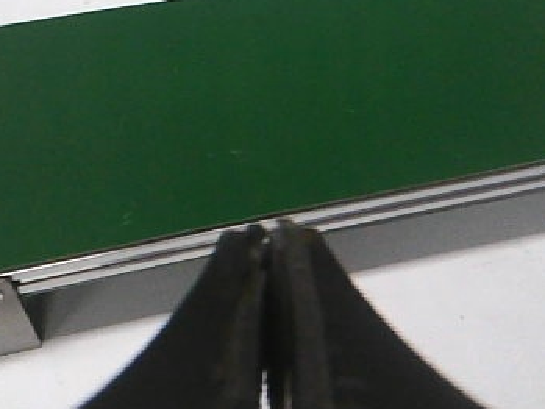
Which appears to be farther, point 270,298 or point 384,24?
point 384,24

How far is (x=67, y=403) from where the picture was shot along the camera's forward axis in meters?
0.37

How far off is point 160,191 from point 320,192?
7.4cm

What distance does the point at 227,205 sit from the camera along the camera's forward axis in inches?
13.72

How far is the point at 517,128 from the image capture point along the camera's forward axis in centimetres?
37.4

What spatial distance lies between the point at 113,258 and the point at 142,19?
143 millimetres

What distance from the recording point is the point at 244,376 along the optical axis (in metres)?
0.08

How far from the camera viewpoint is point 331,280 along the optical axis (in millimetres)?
101

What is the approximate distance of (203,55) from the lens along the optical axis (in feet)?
1.30

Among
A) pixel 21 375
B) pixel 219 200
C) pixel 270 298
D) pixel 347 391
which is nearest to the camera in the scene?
pixel 347 391

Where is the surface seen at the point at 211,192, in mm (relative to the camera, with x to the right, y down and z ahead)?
(-28, -5, 352)

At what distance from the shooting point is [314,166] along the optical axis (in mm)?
360

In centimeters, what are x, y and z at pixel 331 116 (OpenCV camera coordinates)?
(2.9, -4.3, 37.7)

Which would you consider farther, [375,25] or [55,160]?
[375,25]

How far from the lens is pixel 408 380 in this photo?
0.08 metres

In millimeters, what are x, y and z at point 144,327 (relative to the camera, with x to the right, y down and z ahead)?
(-64, 60, 395)

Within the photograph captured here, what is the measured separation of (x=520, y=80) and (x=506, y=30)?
3.6 centimetres

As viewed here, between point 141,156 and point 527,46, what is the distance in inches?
8.32

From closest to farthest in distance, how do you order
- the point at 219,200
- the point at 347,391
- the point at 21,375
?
the point at 347,391 < the point at 219,200 < the point at 21,375

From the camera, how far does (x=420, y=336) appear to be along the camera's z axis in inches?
15.54

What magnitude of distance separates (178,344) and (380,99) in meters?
0.31

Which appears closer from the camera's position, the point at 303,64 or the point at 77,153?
the point at 77,153

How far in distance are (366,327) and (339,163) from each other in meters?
0.27
